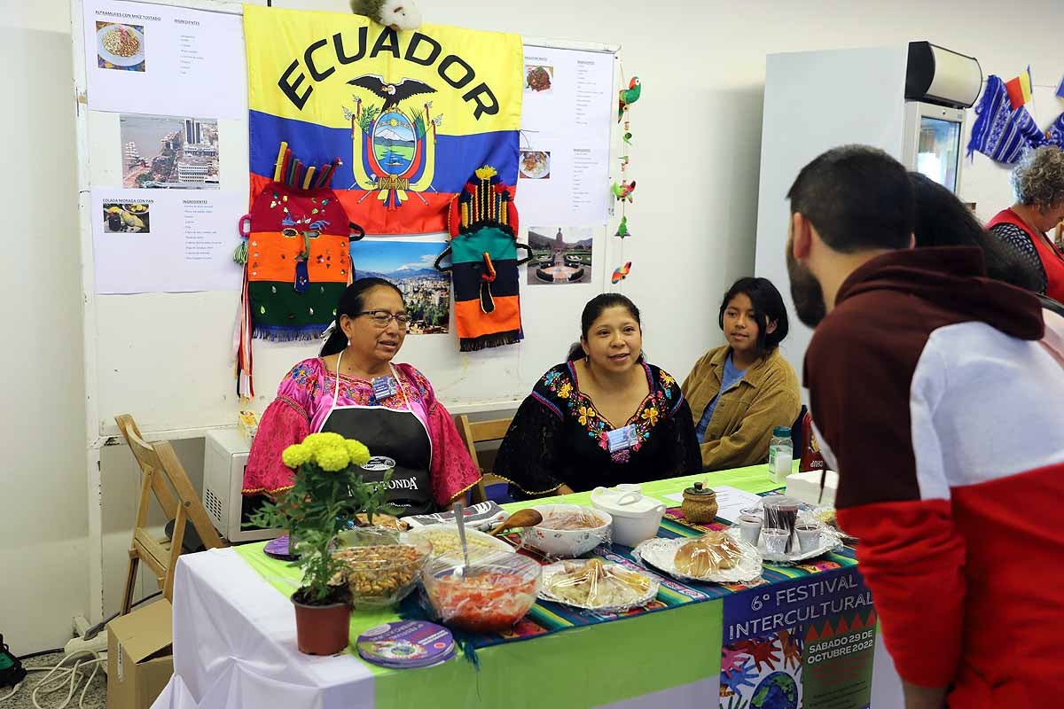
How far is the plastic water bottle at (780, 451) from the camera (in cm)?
272.9
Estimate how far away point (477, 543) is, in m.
1.966
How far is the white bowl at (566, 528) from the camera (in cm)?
201.6
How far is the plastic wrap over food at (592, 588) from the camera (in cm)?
182.3
